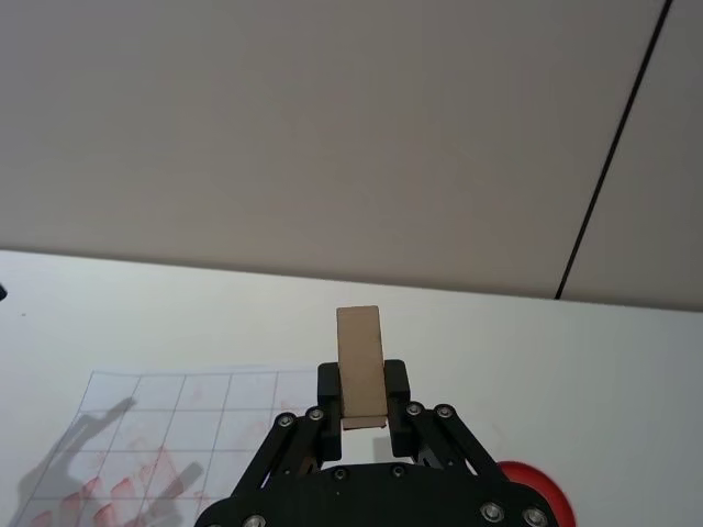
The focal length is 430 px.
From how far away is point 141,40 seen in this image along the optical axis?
32.2 centimetres

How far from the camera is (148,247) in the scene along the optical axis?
480mm

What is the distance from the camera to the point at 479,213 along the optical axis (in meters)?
0.373

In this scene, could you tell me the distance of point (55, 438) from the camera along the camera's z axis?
1.119ft

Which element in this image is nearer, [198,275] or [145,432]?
[145,432]

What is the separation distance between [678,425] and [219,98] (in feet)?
1.434

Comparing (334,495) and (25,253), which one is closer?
(334,495)

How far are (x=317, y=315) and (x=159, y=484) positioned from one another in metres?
0.187

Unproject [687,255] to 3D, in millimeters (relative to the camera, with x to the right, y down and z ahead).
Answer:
(287, -7, 363)

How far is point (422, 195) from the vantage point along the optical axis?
1.217 ft

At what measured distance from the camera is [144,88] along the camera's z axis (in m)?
0.349

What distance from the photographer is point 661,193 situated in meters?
0.330

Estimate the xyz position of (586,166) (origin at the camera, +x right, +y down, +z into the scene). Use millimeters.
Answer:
(180, -74, 326)

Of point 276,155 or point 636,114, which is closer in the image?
point 636,114

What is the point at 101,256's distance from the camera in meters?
0.505

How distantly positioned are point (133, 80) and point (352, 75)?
0.179 meters

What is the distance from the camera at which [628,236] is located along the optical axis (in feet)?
1.184

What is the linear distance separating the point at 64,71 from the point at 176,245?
7.35 inches

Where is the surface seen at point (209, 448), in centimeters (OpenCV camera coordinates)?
(-10.7, 14.2, 32.9)

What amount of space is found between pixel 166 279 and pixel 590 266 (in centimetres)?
41.7

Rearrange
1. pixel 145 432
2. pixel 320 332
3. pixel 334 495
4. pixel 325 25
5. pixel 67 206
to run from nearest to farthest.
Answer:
pixel 334 495
pixel 325 25
pixel 145 432
pixel 320 332
pixel 67 206

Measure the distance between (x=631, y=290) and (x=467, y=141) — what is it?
0.723 feet

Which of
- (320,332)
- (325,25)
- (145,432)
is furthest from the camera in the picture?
(320,332)
